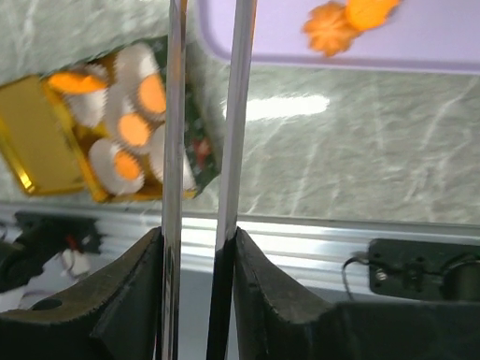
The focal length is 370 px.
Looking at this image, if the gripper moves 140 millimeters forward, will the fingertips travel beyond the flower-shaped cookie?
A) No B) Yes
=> A
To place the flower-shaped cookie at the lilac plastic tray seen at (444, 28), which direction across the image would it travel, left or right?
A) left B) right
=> B
